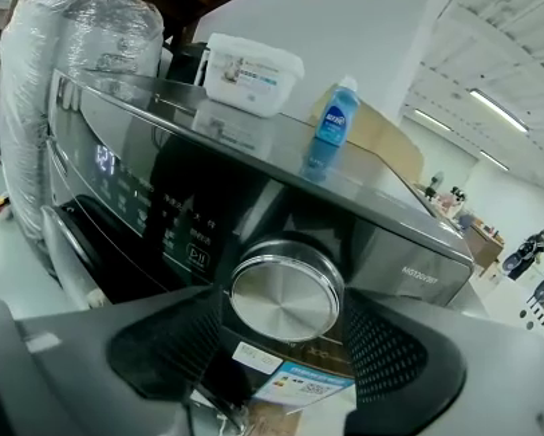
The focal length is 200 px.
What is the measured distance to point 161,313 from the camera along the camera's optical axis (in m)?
0.063

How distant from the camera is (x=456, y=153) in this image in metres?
4.362

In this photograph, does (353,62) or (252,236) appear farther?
(353,62)

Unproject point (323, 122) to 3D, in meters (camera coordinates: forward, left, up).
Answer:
(0.298, -0.083, 0.154)

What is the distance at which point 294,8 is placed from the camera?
1004 mm

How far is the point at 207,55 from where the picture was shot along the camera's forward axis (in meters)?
0.873

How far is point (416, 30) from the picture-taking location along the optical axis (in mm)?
852

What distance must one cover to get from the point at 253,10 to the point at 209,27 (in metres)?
0.422

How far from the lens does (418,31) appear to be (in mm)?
857

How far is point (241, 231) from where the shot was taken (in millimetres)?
116

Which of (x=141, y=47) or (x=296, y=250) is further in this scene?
(x=141, y=47)

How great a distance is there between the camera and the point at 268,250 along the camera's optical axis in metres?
0.104

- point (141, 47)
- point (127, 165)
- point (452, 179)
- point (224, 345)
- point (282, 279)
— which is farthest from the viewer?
point (452, 179)

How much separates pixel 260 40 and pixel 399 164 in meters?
1.367

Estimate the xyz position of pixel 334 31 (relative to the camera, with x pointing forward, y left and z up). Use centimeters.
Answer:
(102.7, -42.8, 129.7)

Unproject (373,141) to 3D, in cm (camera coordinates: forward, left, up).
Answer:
(75.3, -42.8, 31.7)

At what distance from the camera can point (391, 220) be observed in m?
0.096

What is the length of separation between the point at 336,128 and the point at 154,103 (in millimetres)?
267

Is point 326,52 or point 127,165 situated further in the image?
point 326,52

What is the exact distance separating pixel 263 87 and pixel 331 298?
295mm

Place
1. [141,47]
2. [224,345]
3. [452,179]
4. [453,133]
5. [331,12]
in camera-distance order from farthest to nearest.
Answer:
[452,179]
[453,133]
[331,12]
[141,47]
[224,345]

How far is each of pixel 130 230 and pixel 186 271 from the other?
6.2 centimetres
